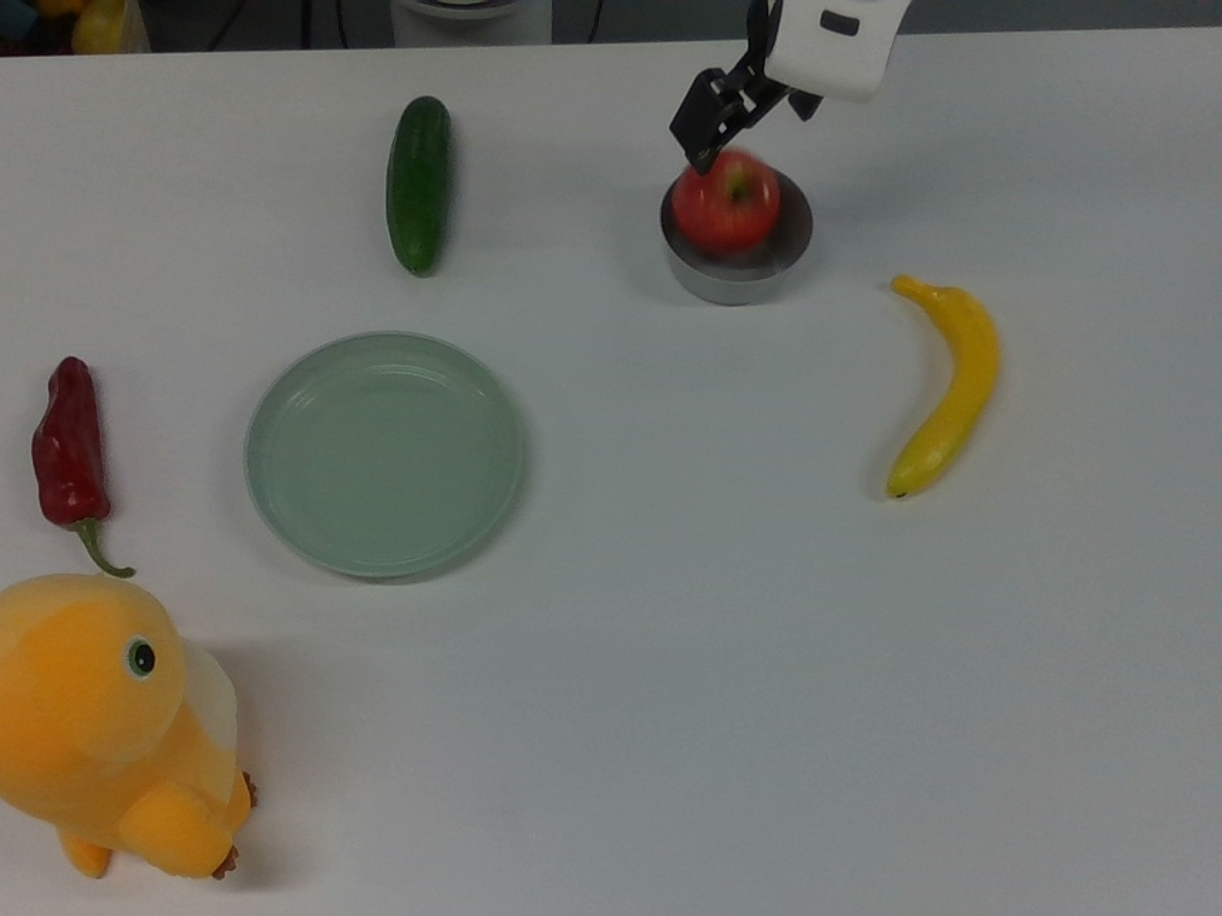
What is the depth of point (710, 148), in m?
0.859
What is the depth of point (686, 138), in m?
0.832
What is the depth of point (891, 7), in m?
0.695
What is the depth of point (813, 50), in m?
0.690
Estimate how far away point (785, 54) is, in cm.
69.1
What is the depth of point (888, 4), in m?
0.694
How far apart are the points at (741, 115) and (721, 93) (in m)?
0.044
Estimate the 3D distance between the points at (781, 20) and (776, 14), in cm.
1.7
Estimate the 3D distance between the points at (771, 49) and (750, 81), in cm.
9.7
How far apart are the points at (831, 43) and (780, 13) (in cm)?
3.3
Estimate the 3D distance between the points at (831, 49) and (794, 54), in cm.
2.0
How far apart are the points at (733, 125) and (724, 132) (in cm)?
0.7
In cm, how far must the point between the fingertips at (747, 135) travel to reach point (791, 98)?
4.4
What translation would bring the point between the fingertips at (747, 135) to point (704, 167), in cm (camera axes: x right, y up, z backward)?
-3.3, -2.9, 2.3
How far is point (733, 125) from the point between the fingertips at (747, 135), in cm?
7.3
